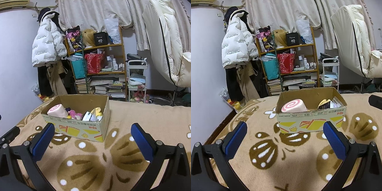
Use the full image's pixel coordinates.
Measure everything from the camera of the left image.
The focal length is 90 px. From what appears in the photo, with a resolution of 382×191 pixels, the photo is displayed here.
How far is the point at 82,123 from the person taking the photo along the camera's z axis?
10.04 inches

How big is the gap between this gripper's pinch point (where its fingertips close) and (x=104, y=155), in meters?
0.192

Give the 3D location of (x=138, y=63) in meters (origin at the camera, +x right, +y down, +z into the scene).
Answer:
(0.405, -0.301, 0.750)

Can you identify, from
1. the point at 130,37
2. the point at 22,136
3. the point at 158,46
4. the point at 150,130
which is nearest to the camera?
the point at 150,130

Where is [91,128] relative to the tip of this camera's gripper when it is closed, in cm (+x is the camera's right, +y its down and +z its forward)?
(-1.0, 5.7, 12.8)

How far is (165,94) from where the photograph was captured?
1.090 meters

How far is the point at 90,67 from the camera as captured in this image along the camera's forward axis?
3.525 ft

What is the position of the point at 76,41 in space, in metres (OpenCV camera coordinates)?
(-0.229, -0.667, 0.958)

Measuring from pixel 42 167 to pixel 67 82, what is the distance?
120.9 centimetres

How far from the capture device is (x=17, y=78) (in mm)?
901

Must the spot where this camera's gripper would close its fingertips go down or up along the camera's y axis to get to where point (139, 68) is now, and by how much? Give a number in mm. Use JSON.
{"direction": "up", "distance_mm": 292}

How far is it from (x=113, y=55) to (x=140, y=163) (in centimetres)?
113.4

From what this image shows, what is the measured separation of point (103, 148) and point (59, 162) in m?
0.162

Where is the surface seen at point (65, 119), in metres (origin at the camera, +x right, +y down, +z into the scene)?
(-0.094, 0.074, 0.266)

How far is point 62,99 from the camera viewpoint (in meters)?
0.421

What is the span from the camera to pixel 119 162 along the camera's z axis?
210 mm

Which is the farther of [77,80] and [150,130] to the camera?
[77,80]

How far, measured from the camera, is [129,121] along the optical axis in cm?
35.1

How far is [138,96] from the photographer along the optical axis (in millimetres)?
1062

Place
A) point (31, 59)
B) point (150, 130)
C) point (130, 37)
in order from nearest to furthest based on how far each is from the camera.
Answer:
point (150, 130), point (130, 37), point (31, 59)

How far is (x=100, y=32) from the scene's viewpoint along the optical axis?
91.8 centimetres

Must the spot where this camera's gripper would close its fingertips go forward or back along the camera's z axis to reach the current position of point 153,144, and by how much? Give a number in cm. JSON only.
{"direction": "back", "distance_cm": 6.7}

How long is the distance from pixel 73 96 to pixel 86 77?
70.0 centimetres

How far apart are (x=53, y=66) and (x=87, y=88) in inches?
21.83

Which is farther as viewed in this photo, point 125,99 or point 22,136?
point 125,99

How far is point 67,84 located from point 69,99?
0.967 meters

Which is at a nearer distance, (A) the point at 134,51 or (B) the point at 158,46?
(B) the point at 158,46
